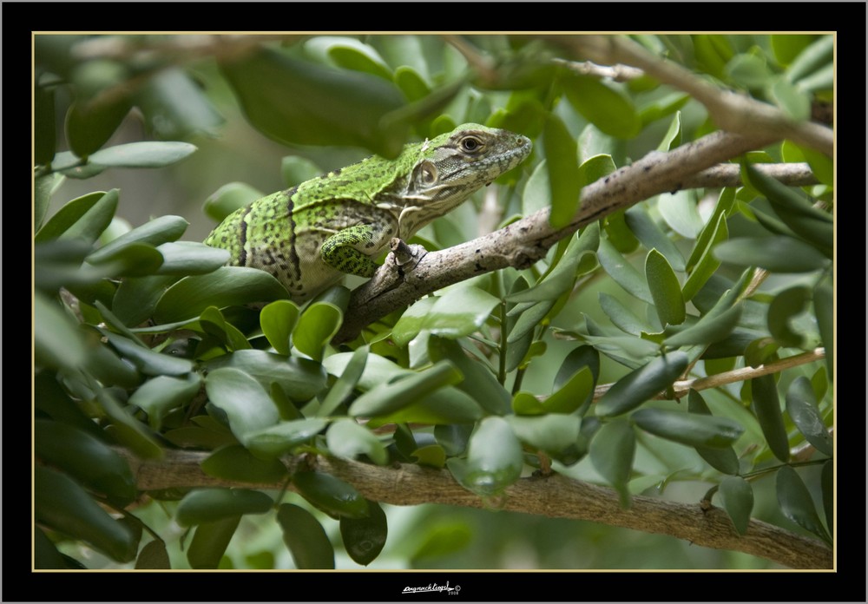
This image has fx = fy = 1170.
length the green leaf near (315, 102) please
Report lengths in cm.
5.5 cm
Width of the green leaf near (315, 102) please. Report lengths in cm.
2.3 cm
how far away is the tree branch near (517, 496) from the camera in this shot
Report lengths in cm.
40.8 cm
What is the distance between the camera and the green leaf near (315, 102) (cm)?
33.0 cm
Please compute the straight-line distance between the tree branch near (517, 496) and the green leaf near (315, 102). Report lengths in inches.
6.3 in
